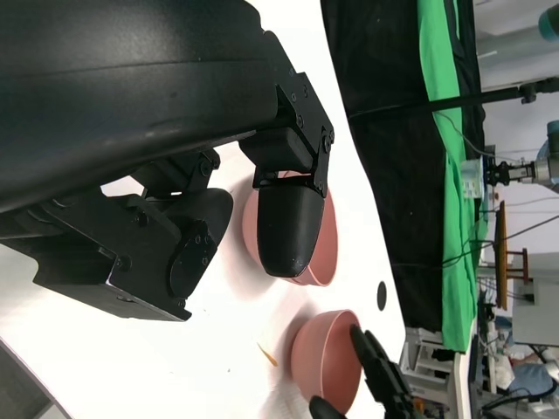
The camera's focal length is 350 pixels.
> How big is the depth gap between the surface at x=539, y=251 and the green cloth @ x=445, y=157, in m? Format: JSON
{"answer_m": 0.908}
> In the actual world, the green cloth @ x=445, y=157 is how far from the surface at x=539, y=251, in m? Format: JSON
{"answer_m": 1.329}
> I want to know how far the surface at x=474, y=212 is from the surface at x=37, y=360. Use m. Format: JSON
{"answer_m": 1.288}
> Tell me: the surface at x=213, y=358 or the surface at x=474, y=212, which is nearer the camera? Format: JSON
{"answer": "surface at x=213, y=358"}
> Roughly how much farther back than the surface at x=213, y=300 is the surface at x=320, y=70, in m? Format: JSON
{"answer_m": 0.205}
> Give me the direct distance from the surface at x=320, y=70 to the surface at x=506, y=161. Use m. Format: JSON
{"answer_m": 1.010}
